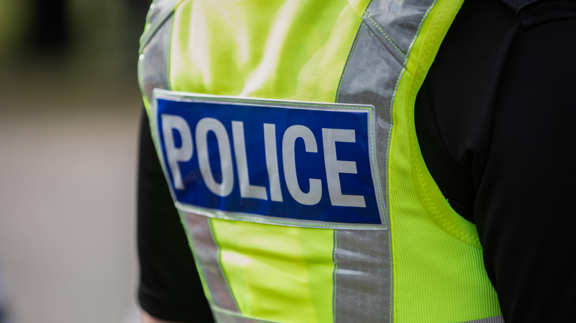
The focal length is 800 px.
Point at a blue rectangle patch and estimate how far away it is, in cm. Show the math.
Position in the image: (269, 160)
Edge pixels: (154, 136), (376, 180)
Apparent size = sqrt((376 - 154)^2 + (180 - 136)^2) = 226 px
Actual size ≈ 21.5 cm
Depth = focal length * actual size / apparent size = 800 * 21.5 / 226 = 76.1 cm
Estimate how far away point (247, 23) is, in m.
0.755
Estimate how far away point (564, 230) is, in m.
0.649
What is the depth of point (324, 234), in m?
0.750
